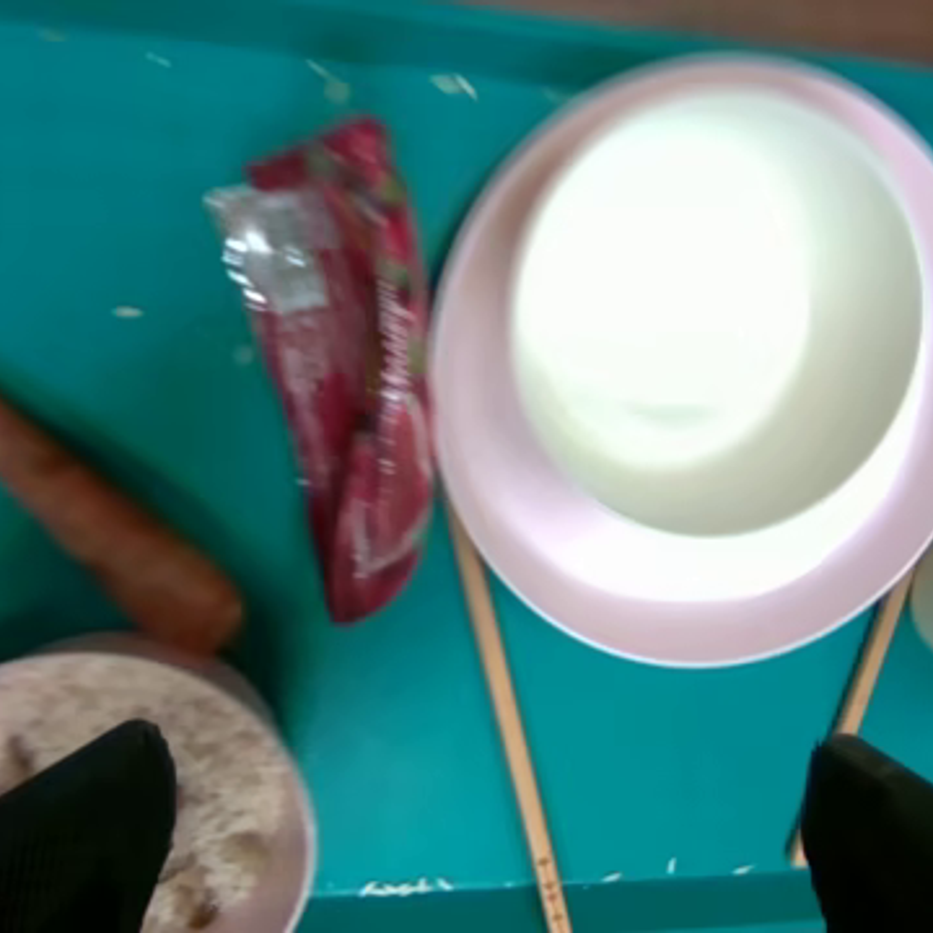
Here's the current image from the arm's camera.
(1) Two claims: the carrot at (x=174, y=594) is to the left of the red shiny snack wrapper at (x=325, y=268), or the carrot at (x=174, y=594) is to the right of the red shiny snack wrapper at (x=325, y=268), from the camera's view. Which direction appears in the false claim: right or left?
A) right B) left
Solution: A
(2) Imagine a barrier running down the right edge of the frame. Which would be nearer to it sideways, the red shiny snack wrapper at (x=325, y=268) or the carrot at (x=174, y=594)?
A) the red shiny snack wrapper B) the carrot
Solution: A
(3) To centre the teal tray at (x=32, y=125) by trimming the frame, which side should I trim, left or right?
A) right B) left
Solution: A
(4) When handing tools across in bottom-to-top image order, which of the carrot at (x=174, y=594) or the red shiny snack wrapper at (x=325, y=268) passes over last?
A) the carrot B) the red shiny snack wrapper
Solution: B
